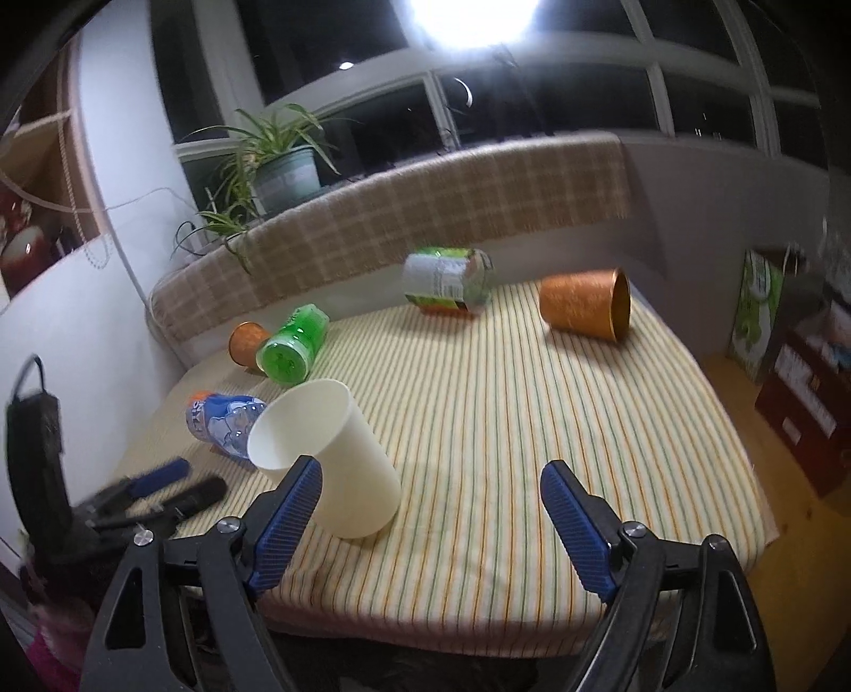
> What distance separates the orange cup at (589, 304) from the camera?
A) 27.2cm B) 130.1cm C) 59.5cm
A
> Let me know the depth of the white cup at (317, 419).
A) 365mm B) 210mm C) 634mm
B
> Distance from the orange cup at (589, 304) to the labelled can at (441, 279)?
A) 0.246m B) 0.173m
B
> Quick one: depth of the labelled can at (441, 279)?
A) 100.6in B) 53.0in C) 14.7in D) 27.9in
C
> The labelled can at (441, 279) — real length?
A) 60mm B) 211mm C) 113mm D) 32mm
C
